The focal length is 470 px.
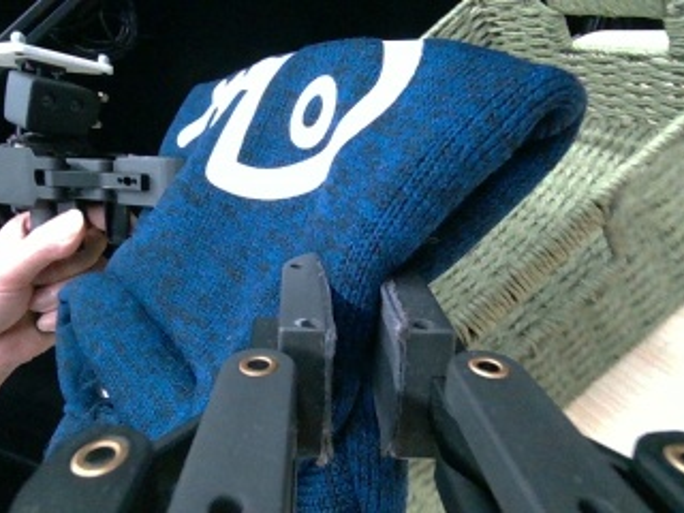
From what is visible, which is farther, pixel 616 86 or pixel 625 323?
pixel 616 86

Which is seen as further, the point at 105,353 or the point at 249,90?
the point at 249,90

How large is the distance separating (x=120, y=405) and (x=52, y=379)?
3.728 feet

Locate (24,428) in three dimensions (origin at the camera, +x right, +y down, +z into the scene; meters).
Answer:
(-0.786, 0.427, 1.076)

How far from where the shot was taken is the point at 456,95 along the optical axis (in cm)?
9.5

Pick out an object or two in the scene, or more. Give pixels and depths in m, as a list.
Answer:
- sweater (328, 137): 0.134 m
- basket (616, 193): 0.222 m

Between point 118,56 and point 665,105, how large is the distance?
785 millimetres

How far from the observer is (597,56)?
0.373 meters

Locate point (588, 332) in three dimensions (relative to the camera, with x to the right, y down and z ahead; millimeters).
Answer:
(130, 40, 259)

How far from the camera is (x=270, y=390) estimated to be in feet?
0.204

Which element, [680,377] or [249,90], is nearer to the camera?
[249,90]

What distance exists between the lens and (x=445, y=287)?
1.261ft

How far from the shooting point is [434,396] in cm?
7.5

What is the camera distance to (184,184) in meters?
0.180

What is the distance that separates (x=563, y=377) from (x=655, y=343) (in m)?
0.063

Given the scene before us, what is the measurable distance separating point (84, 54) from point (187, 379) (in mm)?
809

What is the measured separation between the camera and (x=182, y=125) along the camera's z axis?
23.4 centimetres

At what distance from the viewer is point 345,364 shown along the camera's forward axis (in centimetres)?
9.6
